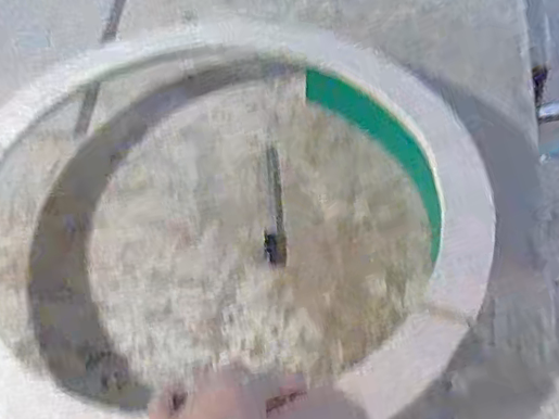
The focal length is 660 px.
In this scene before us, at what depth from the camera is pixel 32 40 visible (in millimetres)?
835

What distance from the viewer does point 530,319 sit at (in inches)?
22.82

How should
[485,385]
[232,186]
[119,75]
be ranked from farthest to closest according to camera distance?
[119,75], [232,186], [485,385]

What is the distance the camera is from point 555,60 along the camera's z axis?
6.490 ft

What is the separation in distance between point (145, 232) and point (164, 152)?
11.2 centimetres

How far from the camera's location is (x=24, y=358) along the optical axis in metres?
0.572

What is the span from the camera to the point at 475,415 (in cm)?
53.3

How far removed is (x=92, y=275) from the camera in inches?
24.58

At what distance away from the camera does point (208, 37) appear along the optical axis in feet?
2.712

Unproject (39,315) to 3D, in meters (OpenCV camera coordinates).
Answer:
(-0.218, 0.096, 0.595)

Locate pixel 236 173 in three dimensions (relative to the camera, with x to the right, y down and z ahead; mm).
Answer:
(-46, -39, 698)

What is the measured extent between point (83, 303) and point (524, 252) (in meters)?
0.418

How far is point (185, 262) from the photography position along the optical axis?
630 millimetres

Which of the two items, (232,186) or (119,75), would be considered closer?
(232,186)

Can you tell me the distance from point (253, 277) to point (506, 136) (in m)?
0.337

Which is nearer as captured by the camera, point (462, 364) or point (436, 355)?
point (436, 355)

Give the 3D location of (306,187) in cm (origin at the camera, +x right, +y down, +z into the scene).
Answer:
(2.8, -2.3, 68.6)

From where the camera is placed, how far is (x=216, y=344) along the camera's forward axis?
0.578 m

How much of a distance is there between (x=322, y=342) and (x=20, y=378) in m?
0.248

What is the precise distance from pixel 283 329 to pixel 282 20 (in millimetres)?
435

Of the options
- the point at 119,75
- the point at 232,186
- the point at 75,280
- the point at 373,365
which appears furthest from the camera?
the point at 119,75

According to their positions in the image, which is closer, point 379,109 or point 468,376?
point 468,376

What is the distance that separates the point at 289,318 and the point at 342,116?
0.257 m
